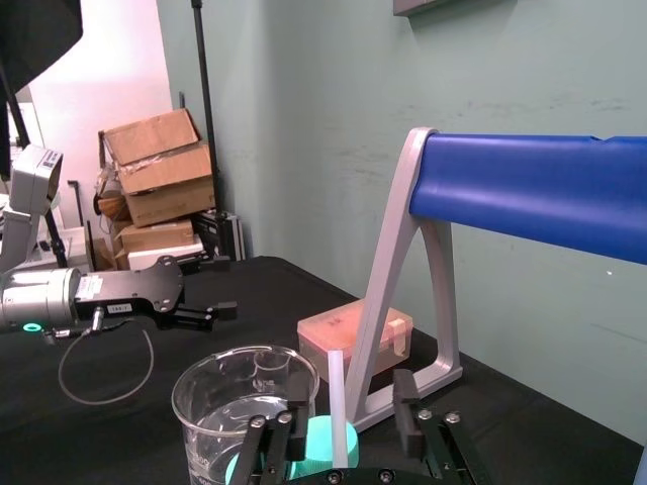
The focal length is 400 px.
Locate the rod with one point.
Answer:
(339, 405)

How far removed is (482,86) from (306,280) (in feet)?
1.53

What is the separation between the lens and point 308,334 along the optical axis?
0.46 m

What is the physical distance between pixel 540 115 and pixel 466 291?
0.36 metres

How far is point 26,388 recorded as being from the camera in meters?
0.45

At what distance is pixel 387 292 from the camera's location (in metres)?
0.34

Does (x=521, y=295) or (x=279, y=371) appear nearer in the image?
(x=279, y=371)

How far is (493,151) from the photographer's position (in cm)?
28.2

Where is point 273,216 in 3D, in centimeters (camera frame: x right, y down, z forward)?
(-20.9, -12.4, 153.9)

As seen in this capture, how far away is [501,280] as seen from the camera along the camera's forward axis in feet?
2.44

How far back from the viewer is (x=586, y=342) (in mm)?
634

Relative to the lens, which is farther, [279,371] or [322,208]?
[322,208]

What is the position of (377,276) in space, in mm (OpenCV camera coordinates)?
(44, 24, 349)

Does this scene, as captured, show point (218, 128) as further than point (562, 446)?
Yes

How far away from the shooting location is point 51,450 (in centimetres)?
36.5

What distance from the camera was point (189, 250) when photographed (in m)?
1.72

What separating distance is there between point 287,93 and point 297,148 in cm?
17.4

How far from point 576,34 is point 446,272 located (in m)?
0.44
